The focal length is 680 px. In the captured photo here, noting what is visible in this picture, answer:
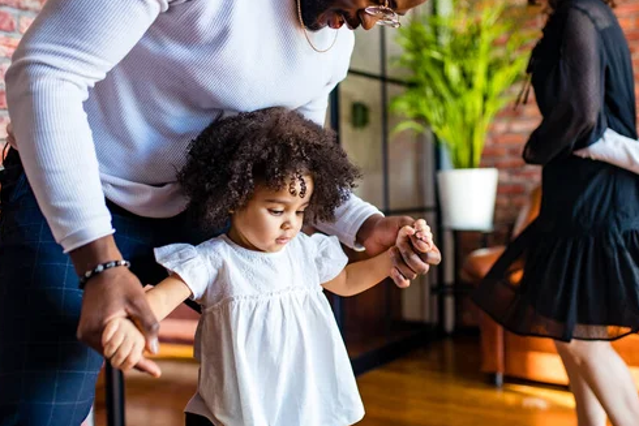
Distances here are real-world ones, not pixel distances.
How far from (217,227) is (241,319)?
16 centimetres

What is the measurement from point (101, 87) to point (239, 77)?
0.65 feet

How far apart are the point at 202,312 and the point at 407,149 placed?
297cm

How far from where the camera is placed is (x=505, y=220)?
3930mm

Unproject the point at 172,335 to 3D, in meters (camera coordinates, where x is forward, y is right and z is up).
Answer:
(2.71, -0.58, -0.48)

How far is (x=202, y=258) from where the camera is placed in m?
1.09

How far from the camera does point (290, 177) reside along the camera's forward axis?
1.08m

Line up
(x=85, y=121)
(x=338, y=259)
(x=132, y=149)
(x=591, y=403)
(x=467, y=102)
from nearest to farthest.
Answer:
(x=85, y=121), (x=132, y=149), (x=338, y=259), (x=591, y=403), (x=467, y=102)

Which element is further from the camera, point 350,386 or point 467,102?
point 467,102

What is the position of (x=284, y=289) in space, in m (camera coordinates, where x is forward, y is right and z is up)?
(1.15, -0.06, -0.13)

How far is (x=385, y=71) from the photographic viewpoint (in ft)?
12.3

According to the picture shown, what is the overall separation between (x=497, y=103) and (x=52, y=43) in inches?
118

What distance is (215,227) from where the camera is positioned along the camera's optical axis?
3.69 feet

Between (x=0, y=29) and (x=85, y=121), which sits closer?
(x=85, y=121)

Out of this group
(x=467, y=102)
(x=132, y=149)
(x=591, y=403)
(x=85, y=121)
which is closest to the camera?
(x=85, y=121)

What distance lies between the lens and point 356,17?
1018 millimetres

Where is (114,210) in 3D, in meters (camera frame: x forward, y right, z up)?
(1.08, -0.32, 0.00)

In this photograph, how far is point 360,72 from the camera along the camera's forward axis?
3.50 m

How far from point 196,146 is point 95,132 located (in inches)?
5.8

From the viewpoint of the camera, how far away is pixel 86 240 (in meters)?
0.82

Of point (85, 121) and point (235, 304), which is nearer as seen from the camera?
point (85, 121)

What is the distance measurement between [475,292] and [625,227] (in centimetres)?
49

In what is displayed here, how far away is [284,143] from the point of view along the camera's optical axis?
1.07 m
